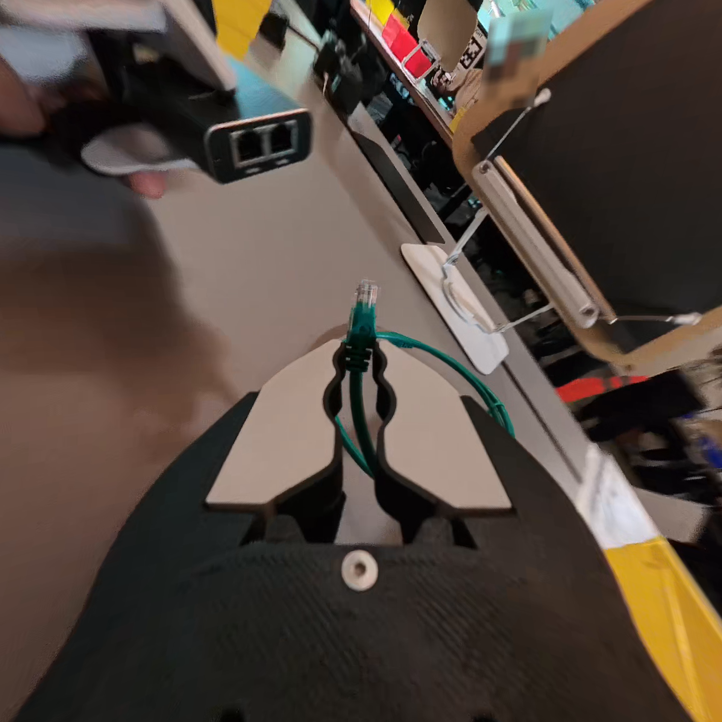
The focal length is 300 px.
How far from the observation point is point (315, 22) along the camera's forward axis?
85.14 inches

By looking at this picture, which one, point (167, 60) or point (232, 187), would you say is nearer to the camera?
point (167, 60)

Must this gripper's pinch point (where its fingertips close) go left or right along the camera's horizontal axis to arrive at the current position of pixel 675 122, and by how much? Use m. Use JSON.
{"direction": "right", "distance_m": 0.307}

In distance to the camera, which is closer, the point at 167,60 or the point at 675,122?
the point at 167,60

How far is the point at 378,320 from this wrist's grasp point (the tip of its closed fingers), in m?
0.177

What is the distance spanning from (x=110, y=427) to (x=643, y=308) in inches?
17.40

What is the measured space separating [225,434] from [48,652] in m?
0.102

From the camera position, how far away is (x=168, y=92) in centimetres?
11.8

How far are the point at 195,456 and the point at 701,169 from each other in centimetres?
47.4

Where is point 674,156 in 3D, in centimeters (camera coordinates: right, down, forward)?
(30.6, -20.0, 29.6)

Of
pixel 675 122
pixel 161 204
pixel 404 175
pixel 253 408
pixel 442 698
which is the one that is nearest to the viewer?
pixel 442 698

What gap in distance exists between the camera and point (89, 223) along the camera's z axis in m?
0.174

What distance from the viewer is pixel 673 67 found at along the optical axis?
0.295 meters

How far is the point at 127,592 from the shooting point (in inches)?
1.99

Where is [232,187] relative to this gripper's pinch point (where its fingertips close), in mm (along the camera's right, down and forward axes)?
(-114, -147, 124)

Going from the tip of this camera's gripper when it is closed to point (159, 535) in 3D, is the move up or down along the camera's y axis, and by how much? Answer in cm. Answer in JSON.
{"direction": "down", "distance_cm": 4.1}

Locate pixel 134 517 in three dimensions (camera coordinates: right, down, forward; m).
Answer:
(-0.046, 0.032, 0.061)

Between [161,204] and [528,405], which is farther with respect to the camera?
[528,405]

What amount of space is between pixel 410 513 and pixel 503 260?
2.366 meters

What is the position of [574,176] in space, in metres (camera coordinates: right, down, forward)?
(0.223, -0.193, 0.317)

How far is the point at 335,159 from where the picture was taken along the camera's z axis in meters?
0.449

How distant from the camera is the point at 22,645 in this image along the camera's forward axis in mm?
97

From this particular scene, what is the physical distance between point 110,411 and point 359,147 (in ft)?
1.933

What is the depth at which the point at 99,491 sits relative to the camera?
0.125 m

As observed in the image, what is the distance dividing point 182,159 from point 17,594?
186 mm

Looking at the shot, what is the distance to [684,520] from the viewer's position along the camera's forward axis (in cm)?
181.7

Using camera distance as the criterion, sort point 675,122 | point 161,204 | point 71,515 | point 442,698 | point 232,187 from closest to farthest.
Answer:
point 442,698, point 71,515, point 161,204, point 232,187, point 675,122
